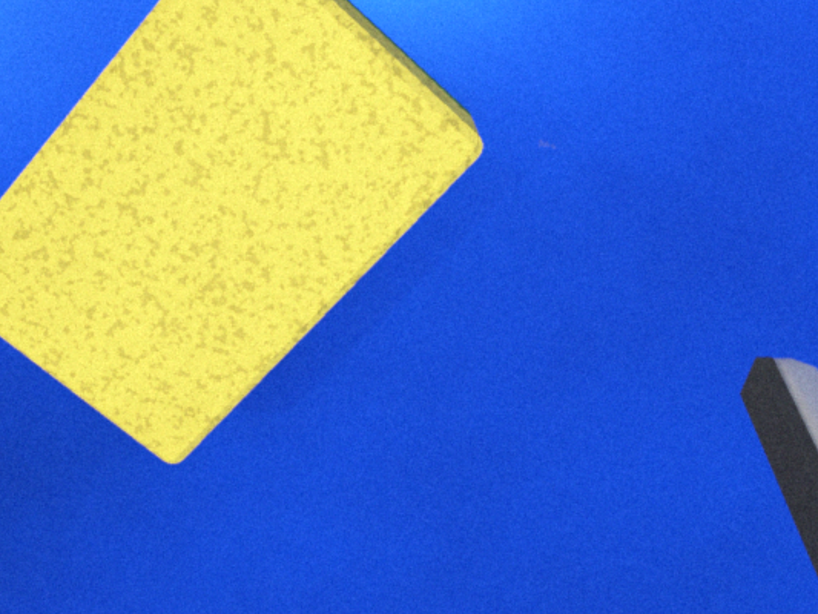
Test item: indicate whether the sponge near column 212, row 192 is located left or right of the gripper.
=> left
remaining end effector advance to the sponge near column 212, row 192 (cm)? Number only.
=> 8
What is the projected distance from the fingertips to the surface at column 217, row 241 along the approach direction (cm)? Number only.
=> 8
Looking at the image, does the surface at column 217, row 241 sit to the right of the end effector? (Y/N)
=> N
